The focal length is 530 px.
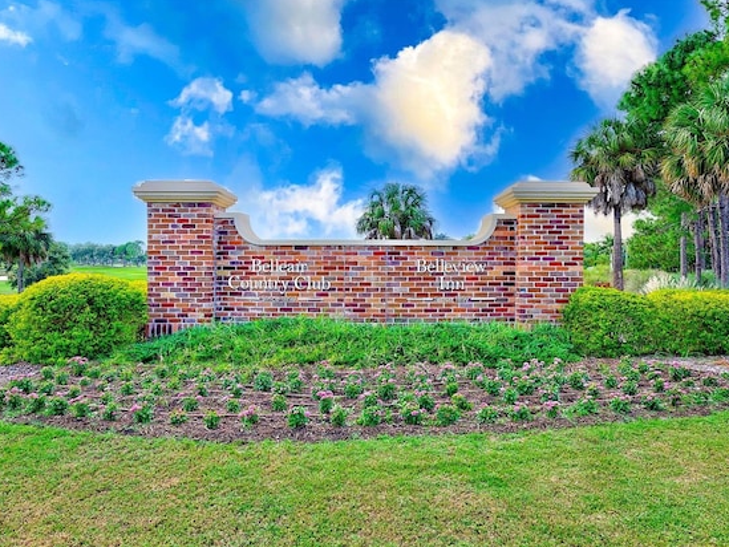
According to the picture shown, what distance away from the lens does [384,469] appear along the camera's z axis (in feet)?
11.3

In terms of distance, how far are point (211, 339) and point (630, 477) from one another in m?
5.35

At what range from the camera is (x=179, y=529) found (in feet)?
9.27

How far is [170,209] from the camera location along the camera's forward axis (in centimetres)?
802

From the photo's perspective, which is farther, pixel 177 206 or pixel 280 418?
pixel 177 206

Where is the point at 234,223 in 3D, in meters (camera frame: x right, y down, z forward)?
(-2.04, -0.78, 8.31)

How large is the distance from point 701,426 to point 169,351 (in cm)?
595

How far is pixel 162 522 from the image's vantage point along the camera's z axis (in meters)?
2.89

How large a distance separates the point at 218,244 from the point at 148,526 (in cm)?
587

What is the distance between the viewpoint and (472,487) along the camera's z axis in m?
3.20

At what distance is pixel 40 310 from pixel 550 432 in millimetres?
6457

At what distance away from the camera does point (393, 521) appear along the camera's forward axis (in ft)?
9.39

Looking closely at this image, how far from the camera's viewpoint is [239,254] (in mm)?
8340

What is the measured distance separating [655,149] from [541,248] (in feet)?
65.9

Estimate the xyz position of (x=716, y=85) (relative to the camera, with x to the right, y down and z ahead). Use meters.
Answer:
(9.43, -5.03, 14.19)

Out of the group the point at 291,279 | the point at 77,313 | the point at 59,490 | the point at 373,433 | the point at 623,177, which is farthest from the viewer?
the point at 623,177

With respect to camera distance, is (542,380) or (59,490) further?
(542,380)

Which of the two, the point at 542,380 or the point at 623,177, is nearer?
the point at 542,380

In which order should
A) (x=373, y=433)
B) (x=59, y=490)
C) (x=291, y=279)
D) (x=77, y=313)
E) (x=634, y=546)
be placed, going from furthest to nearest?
(x=291, y=279), (x=77, y=313), (x=373, y=433), (x=59, y=490), (x=634, y=546)

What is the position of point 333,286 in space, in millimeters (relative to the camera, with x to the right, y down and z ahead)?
(-485, 201, 8406)

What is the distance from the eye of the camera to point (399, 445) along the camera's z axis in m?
3.82

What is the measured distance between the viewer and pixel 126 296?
755 centimetres

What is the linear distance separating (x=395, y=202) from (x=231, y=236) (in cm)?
1800
